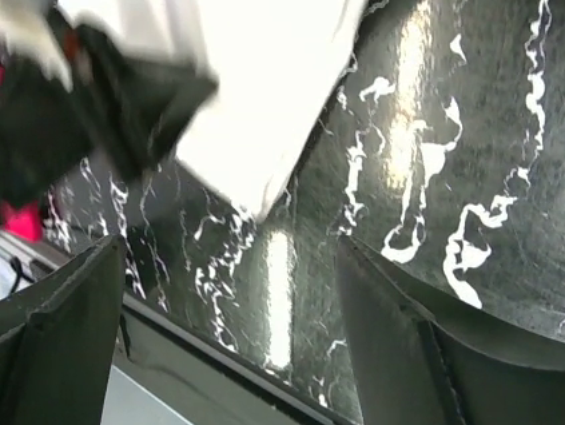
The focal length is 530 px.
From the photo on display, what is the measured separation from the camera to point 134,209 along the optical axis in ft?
1.644

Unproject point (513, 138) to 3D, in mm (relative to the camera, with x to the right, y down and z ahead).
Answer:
(113, -37, 266)

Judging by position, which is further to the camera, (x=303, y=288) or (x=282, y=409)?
(x=282, y=409)

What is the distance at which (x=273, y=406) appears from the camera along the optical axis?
510 mm

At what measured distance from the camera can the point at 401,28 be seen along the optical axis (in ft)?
0.889

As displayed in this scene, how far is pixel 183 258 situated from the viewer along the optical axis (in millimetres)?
488

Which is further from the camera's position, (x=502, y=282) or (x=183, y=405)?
(x=183, y=405)

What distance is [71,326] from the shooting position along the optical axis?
96mm

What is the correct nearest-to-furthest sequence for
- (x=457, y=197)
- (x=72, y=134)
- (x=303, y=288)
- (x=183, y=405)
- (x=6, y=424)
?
1. (x=6, y=424)
2. (x=72, y=134)
3. (x=457, y=197)
4. (x=303, y=288)
5. (x=183, y=405)

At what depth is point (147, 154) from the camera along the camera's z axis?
29.6 cm

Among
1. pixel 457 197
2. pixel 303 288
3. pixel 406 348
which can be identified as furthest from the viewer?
pixel 303 288

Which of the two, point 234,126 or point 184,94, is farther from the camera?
point 234,126

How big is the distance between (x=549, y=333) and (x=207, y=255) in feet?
0.875

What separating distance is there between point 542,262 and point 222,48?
223 millimetres

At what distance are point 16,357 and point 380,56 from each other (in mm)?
254

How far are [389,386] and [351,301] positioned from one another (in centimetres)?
3.2

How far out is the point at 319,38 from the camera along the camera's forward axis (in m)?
0.291

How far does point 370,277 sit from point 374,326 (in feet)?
0.033

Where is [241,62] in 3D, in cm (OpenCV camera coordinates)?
(-2.7, -9.6, 32.8)

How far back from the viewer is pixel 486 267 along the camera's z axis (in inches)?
12.14

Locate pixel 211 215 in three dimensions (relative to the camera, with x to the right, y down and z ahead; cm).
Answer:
(-5.9, 0.2, 43.3)

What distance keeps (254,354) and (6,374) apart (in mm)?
435

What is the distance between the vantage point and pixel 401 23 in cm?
27.0
